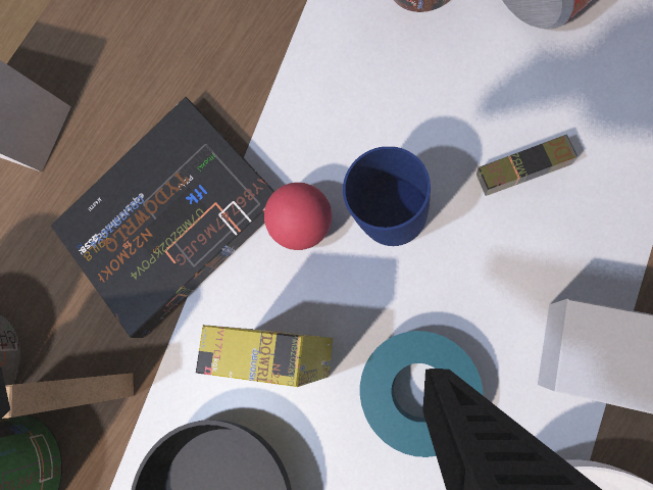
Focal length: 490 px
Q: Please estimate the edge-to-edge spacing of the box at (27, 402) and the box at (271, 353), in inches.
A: Around 3.3 inches.
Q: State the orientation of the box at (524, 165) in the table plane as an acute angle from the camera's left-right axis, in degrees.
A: Around 18°.
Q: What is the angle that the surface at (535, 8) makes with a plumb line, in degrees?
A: Around 0°.
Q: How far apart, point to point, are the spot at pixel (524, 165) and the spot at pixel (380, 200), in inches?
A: Around 3.5 inches.
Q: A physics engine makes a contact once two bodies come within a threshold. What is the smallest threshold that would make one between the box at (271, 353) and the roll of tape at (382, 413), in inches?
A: Around 0.9 inches.
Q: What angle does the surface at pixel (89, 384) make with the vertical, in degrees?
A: Around 0°.
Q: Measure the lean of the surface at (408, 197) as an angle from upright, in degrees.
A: Around 90°.
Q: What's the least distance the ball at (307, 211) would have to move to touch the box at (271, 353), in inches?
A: Around 2.0 inches.
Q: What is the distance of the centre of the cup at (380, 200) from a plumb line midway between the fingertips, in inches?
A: Around 3.8 inches.
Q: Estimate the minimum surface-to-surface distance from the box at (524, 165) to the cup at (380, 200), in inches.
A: Around 1.4 inches.
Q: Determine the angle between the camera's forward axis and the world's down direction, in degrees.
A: Around 16°.
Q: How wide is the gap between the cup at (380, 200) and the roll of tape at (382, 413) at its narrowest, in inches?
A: Around 2.1 inches.
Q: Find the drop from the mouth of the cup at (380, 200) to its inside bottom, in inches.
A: Around 1.9 inches.
